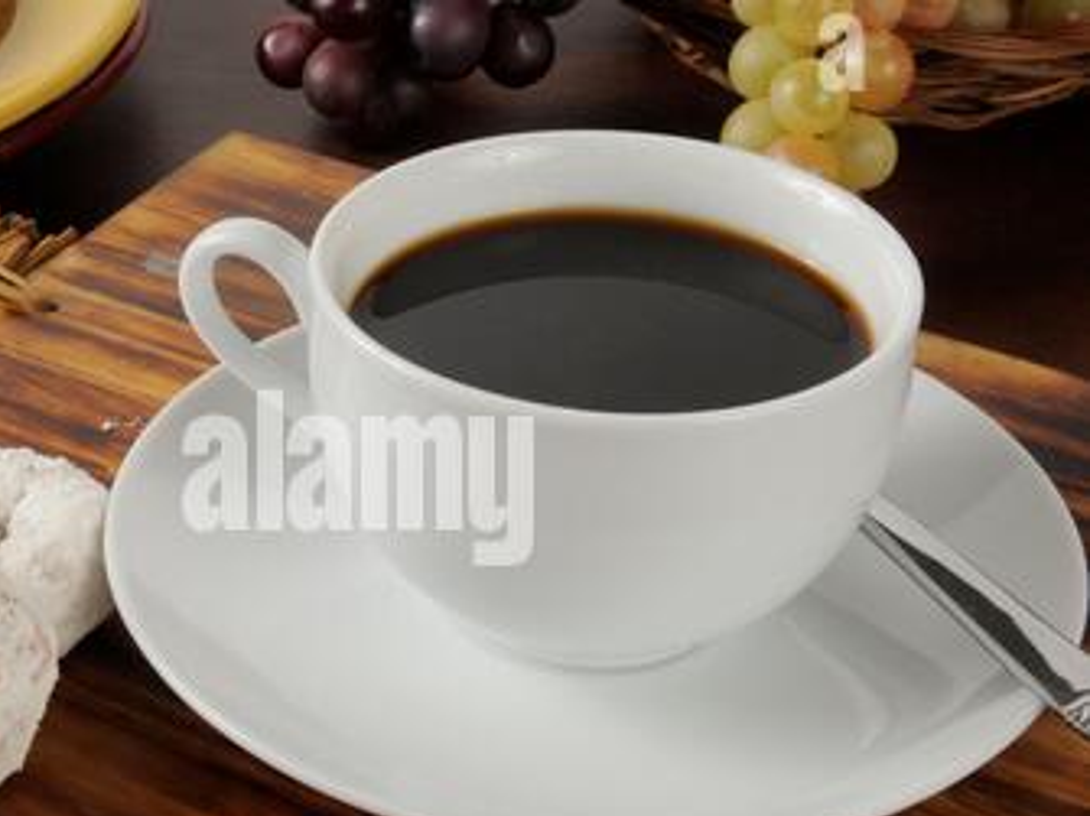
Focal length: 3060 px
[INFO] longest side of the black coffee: 8.4 centimeters
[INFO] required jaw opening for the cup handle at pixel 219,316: 2.1 centimeters
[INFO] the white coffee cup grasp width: 8.3 centimeters
